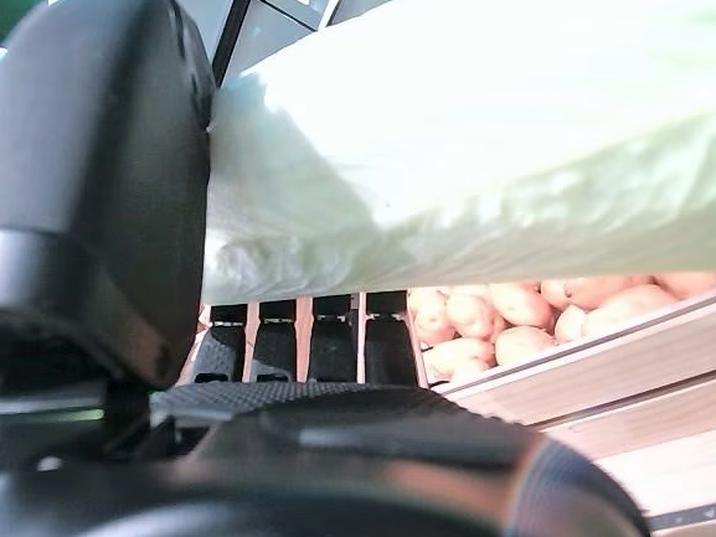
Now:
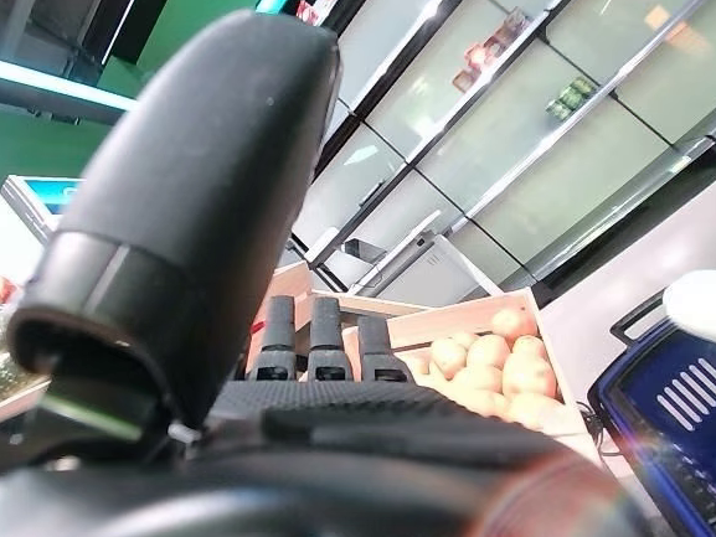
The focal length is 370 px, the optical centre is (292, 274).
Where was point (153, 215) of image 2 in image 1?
moved
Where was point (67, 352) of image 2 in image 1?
on the gripper
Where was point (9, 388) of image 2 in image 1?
hidden
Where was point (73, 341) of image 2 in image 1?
on the gripper
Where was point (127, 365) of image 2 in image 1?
on the gripper
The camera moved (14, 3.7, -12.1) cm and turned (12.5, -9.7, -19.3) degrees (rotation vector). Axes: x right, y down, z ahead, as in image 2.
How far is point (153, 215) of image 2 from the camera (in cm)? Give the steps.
In image 1: it moved, so can't triangulate
Depth by eye ≈ 5.8 cm
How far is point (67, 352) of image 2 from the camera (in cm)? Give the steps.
In image 1: it moves with the camera, so can't triangulate
Depth by eye ≈ 5.5 cm
